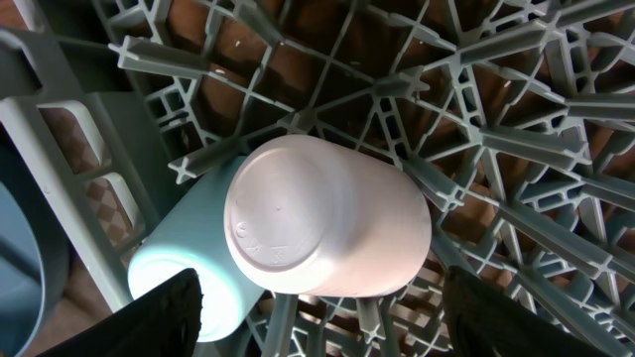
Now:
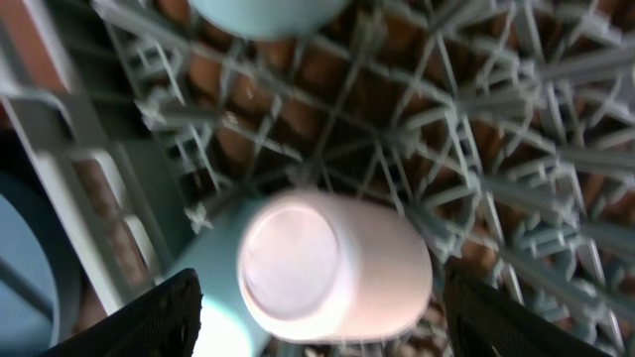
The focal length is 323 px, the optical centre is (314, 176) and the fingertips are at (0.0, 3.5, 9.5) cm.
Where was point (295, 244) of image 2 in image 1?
[284, 191]
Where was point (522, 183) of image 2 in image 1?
[528, 133]
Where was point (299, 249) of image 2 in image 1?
[288, 196]
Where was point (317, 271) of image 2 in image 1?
[309, 219]
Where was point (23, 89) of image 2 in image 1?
out of view
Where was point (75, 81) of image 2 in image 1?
[38, 18]
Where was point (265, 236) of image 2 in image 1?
[251, 181]
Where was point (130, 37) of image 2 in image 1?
out of view
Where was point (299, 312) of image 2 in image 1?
[289, 264]
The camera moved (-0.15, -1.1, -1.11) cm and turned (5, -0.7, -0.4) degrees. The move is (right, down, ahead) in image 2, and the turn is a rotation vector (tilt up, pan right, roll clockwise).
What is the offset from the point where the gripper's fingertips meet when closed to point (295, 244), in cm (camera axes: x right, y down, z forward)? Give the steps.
Match in image 1: (284, 191)
Lens distortion: small
With the camera's turn undone = (284, 191) rotated by (-5, 0.7, 0.4) degrees = (288, 219)
Disparity in y = 219 - 244 = -25 px
Pixels from centre = 219 - 176 = 43 px
Depth = (focal length * move down - pixels from centre * move ahead) / disparity = (323 * (-1.1) - 43 * (-1.11)) / (-25) = (-355.3 - (-47.73)) / (-25) = -307.57 / (-25) = 12.3 cm
Right of the camera = (x - centre x) * depth / focal length = (295 - 314) * 12.3 / 323 = -0.7 cm
Down from the camera = (y - centre y) * depth / focal length = (244 - 176) * 12.3 / 323 = 2.6 cm
From the fingertips = (right, down, depth) - fingertips = (-0.7, 2.6, 12.3) - (0.0, 3.5, 9.5) = (-0.7, -0.9, 2.8) cm
Between the fingers? no
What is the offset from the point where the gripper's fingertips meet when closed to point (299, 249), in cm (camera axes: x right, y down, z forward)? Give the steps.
Match in image 1: (288, 196)
Lens distortion: small
With the camera's turn undone = (288, 196) rotated by (-5, 0.7, 0.4) degrees = (292, 224)
Disparity in y = 224 - 249 = -25 px
Pixels from centre = 224 - 176 = 48 px
Depth = (focal length * move down - pixels from centre * move ahead) / disparity = (323 * (-1.1) - 48 * (-1.11)) / (-25) = (-355.3 - (-53.28)) / (-25) = -302.02 / (-25) = 12.1 cm
Right of the camera = (x - centre x) * depth / focal length = (299 - 314) * 12.1 / 323 = -0.6 cm
Down from the camera = (y - centre y) * depth / focal length = (249 - 176) * 12.1 / 323 = 2.7 cm
From the fingertips = (right, down, depth) - fingertips = (-0.6, 2.7, 12.1) - (0.0, 3.5, 9.5) = (-0.6, -0.8, 2.6) cm
Between the fingers? no
